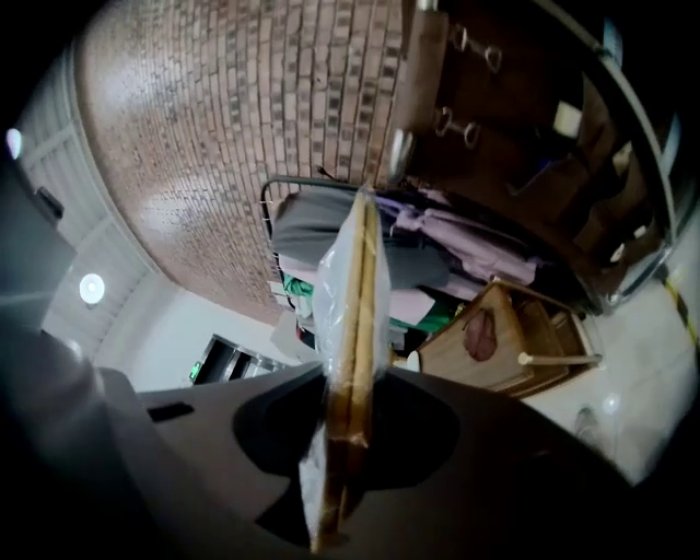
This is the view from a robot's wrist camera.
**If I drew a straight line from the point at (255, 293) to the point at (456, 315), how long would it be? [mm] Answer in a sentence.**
The estimated distance from the point at (456, 315) to the point at (255, 293) is 1960 millimeters.

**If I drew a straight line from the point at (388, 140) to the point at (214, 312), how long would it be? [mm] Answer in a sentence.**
The estimated distance from the point at (214, 312) to the point at (388, 140) is 3590 millimeters.

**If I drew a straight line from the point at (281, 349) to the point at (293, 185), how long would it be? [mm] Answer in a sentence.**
The estimated distance from the point at (293, 185) to the point at (281, 349) is 1762 millimeters.

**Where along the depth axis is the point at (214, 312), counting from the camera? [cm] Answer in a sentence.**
Seen from the camera, the point at (214, 312) lies at a depth of 257.5 centimeters.

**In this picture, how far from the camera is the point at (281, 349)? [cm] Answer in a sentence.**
The point at (281, 349) has a depth from the camera of 178.0 centimeters.

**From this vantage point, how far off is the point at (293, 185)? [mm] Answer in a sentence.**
Seen from the camera, the point at (293, 185) lies at a depth of 727 millimeters.

